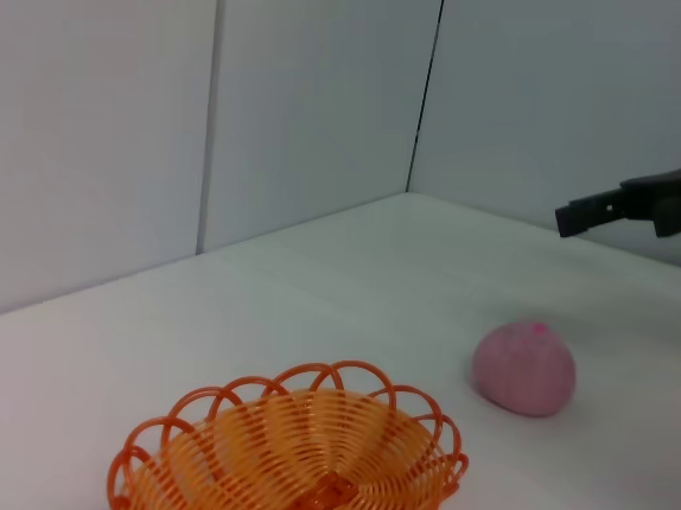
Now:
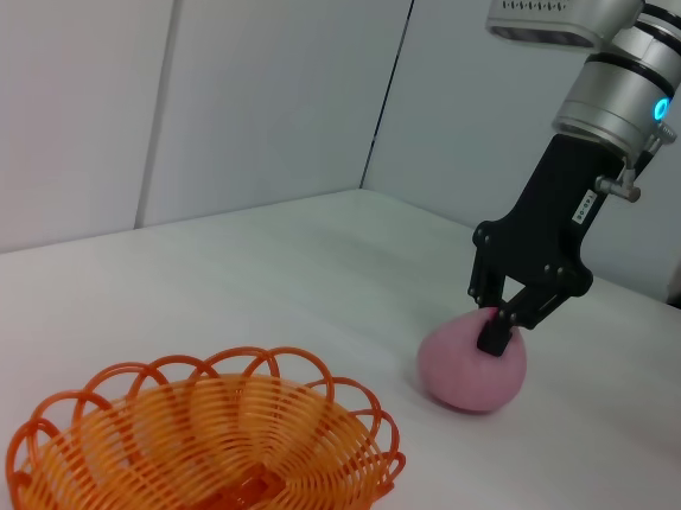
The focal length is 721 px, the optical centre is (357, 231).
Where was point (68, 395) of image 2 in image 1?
[155, 422]
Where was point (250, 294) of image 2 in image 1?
[310, 309]
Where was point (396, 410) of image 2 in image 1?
[458, 415]
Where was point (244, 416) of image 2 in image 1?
[315, 428]
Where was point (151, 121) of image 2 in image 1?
[203, 153]
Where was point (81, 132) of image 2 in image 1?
[140, 171]
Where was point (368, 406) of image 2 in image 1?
[429, 411]
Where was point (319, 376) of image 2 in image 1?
[381, 386]
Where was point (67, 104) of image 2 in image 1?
[126, 147]
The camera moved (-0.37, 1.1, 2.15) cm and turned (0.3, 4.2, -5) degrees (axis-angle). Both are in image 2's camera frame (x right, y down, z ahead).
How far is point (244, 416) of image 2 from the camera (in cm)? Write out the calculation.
In image 1: (315, 428)
Lens distortion: small
Without the rotation = (315, 428) rotated by (-0.3, -4.2, 5) degrees = (244, 427)
Disparity in y = 427 - 416 = 11 px
Pixels from centre = 427 - 231 = 196 px
Depth = (focal length × move down - pixels from centre × move ahead) / disparity = (721 × 1.1 - 196 × 2.15) / 11 = (793.1 - 421.4) / 11 = 371.7 / 11 = 33.8 cm
